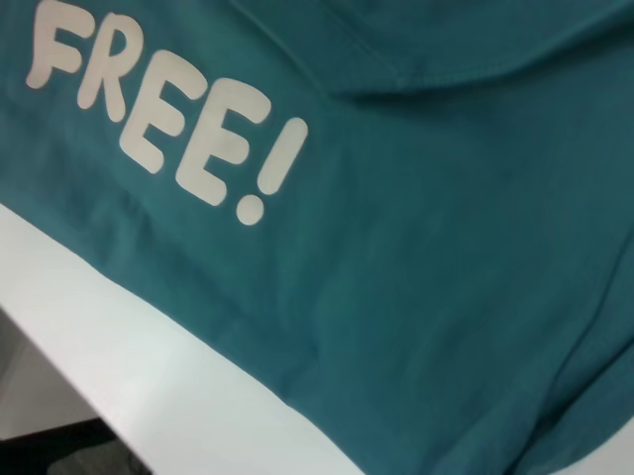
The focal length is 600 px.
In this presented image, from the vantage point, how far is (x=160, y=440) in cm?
29.7

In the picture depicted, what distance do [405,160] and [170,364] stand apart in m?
0.154

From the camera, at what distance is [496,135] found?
0.769 ft

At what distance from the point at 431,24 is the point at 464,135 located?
0.046m

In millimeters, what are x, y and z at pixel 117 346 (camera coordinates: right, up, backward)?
(-106, -56, -313)

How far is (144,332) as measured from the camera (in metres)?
0.306

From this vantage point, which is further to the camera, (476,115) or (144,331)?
(144,331)

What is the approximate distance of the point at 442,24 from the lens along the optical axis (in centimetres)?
23.8

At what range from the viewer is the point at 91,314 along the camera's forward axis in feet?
1.053

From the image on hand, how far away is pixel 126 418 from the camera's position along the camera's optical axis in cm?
30.7

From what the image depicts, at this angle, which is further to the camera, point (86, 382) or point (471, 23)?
point (86, 382)

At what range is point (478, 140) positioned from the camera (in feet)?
0.774

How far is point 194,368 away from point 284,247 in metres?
0.080

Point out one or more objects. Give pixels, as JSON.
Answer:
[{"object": "whole word", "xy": [167, 114]}, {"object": "blue shirt", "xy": [446, 247]}]

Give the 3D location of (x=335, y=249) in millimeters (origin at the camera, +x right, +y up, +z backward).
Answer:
(5, -5, -256)

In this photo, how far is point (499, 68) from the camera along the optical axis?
228mm

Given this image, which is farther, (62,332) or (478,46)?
(62,332)
